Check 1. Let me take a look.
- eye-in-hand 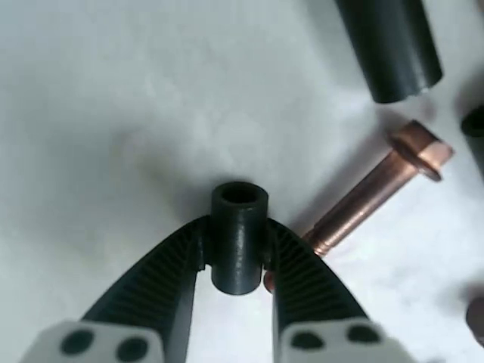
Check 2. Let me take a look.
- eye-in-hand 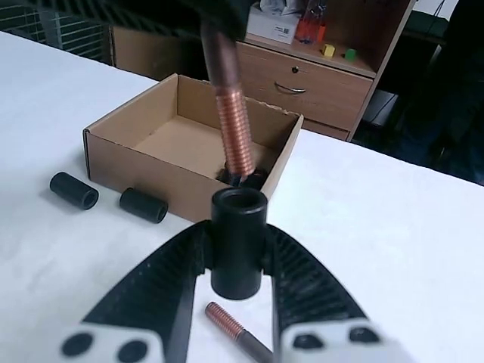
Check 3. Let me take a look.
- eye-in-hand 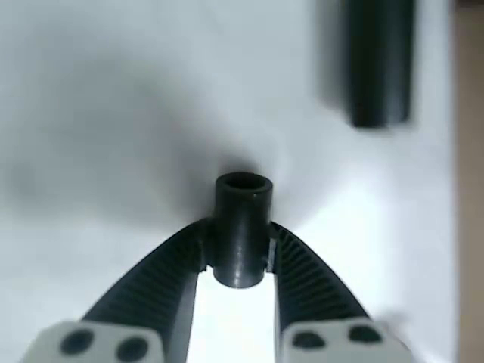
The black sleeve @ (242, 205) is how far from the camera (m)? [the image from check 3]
About 0.120 m.
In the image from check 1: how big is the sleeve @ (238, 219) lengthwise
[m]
I'd say 0.045 m.
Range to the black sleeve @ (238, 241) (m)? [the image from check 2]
0.123 m.
